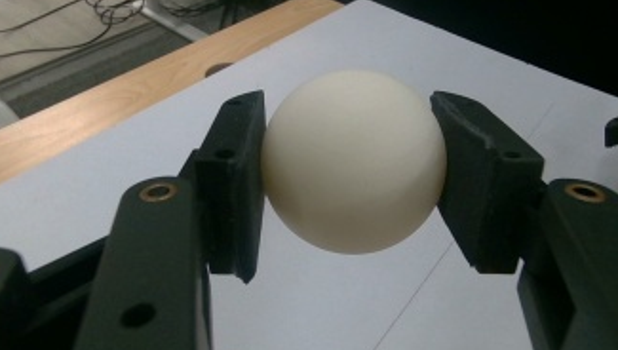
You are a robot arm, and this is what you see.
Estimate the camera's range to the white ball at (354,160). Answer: 95 mm
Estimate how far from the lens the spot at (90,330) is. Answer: 51 mm
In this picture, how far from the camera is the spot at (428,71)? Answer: 473 mm
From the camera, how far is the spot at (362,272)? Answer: 288 mm
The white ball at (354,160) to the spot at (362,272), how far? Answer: 208 mm
